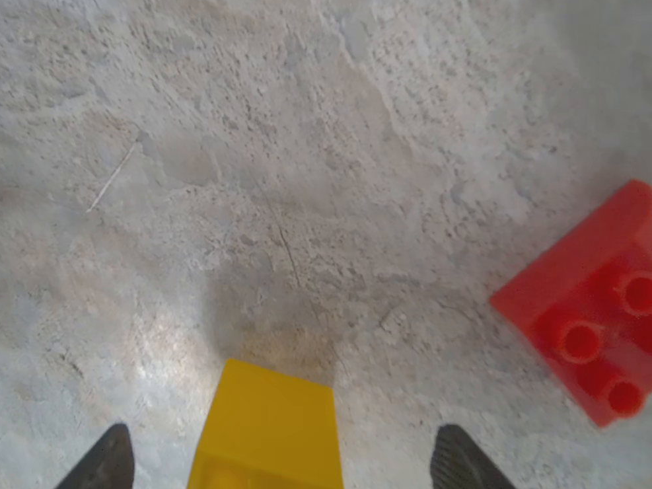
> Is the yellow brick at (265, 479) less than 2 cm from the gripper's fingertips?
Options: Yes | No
Yes
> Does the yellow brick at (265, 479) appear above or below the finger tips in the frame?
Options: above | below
below
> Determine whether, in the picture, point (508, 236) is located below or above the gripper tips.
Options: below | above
above
